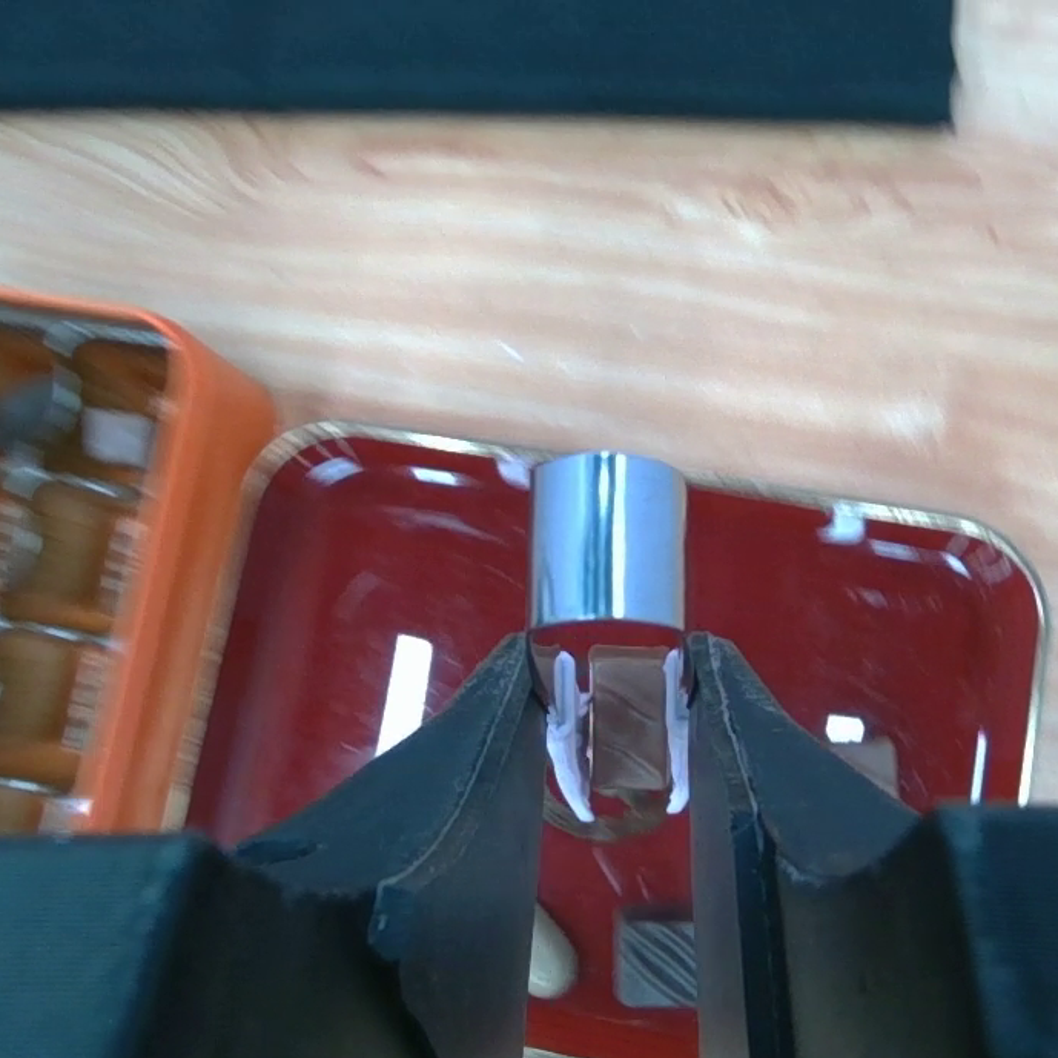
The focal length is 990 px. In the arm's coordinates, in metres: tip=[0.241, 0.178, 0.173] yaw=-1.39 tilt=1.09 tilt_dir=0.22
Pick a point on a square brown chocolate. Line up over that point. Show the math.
Square brown chocolate: pixel (630, 742)
Where the gripper would land: (606, 662)
Offset right in the picture ≈ 0.005 m
Offset up in the picture ≈ -0.012 m
Picture right, in the arm's axes = (cos(yaw), sin(yaw)) = (cos(-1.39), sin(-1.39)) = (0.180, -0.984)
Picture up, in the arm's axes = (-sin(yaw), cos(yaw)) = (0.984, 0.180)
Move = offset right × picture right + offset up × picture up = 0.005 × (0.180, -0.984) + (-0.012) × (0.984, 0.180) = (-0.011, -0.007) m
Target = tip + move = (0.241, 0.178) + (-0.011, -0.007) = (0.230, 0.171) m
Distance to move = √((-0.011)² + (-0.007)²) = 0.013 m
Lined up already (within 0.02 m)? 0.013 < 0.02, so yes
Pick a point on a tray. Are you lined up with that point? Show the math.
Tray: pixel (932, 624)
Where the gripper would land: (606, 662)
Offset right in the picture ≈ 0.084 m
Offset up in the picture ≈ 0.024 m
Picture right, in the arm's axes = (cos(yaw), sin(yaw)) = (cos(-1.39), sin(-1.39)) = (0.180, -0.984)
Picture up, in the arm's axes = (-sin(yaw), cos(yaw)) = (0.984, 0.180)
Move = offset right × picture right + offset up × picture up = 0.084 × (0.180, -0.984) + 0.024 × (0.984, 0.180) = (0.039, -0.078) m
Target = tip + move = (0.241, 0.178) + (0.039, -0.078) = (0.280, 0.100) m
Distance to move = √(0.039² + (-0.078)²) = 0.087 m
Lined up (within 0.02 m)? 0.087 ≥ 0.02, so no
